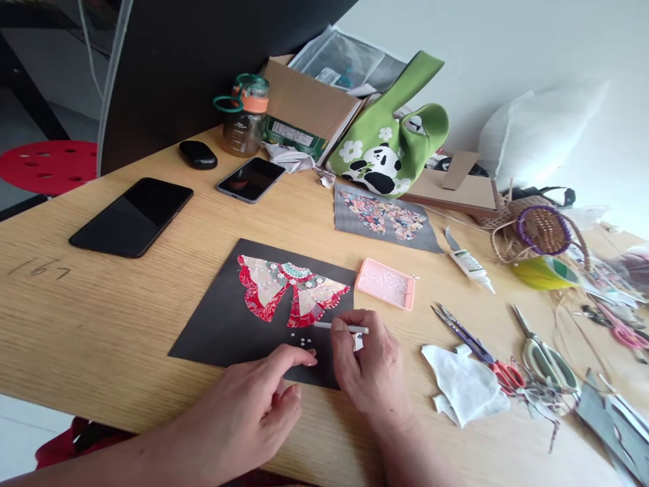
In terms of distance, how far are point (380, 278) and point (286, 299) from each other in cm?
17.5

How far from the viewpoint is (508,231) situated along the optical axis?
0.685 meters

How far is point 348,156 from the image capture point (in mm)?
474

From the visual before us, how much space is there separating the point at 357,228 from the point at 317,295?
0.212 meters

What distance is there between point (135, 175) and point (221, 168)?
0.467 feet

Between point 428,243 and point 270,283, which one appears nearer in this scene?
point 270,283

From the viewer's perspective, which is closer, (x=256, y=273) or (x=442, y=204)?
(x=256, y=273)

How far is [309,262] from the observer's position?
0.336 metres

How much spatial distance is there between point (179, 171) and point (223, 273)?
0.251m

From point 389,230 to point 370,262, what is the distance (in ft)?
0.461

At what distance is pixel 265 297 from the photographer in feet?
0.891

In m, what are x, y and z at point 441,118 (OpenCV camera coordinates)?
(0.257, -0.372, 0.521)

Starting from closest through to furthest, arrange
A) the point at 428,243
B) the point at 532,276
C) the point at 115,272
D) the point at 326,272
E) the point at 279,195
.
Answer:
the point at 115,272, the point at 326,272, the point at 279,195, the point at 428,243, the point at 532,276

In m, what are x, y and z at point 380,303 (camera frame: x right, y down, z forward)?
(0.085, 0.124, 0.347)

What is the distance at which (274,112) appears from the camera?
393 millimetres

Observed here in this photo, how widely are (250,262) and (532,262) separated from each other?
648 mm

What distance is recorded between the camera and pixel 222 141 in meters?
0.418

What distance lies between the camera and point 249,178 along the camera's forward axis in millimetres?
534

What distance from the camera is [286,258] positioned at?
1.051 feet

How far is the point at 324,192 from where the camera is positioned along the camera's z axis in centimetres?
47.2

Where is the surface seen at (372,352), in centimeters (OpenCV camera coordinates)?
(4.1, 13.0, 20.1)

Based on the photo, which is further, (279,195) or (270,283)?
(279,195)

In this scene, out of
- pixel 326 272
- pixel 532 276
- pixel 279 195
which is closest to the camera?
pixel 326 272
